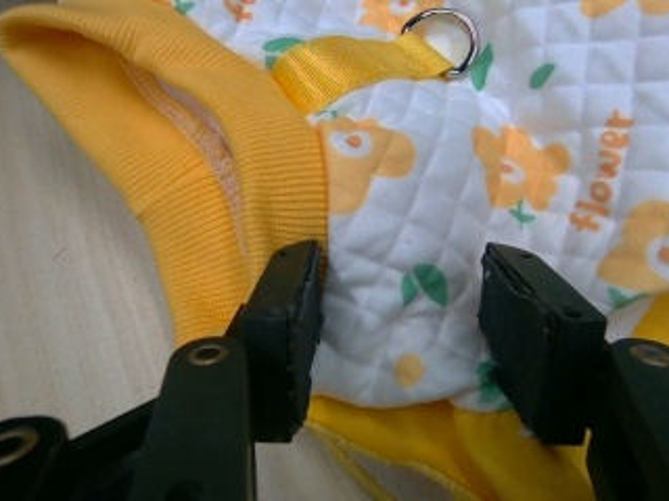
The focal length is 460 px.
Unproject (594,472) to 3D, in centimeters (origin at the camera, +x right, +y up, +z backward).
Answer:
(3.8, -3.2, -6.3)

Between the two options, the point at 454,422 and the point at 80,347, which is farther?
the point at 80,347

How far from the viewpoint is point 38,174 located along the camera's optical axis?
5.97 inches

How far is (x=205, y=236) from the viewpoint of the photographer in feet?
0.319

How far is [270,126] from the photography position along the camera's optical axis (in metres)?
0.093

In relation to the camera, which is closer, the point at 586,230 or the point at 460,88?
the point at 586,230

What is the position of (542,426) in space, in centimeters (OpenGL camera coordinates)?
(3.3, -2.8, -6.9)

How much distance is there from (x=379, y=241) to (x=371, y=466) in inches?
1.77

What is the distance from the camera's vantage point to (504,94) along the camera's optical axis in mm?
112

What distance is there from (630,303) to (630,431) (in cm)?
4.7

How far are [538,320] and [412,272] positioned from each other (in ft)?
0.086

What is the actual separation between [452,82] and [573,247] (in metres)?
0.052

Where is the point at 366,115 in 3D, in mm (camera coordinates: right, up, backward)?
(7, 28, -95)

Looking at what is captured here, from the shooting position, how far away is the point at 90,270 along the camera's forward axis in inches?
5.33

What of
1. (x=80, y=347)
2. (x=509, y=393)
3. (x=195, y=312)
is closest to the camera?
(x=509, y=393)

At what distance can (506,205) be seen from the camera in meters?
0.098

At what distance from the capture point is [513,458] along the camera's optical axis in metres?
0.082

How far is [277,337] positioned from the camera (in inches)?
2.61

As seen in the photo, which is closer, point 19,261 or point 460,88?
point 460,88

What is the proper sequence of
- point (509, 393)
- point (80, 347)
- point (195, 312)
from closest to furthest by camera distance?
point (509, 393) → point (195, 312) → point (80, 347)

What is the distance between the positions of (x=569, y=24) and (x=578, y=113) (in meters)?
0.033

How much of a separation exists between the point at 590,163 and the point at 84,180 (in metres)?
0.145

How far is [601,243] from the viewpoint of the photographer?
3.57 inches
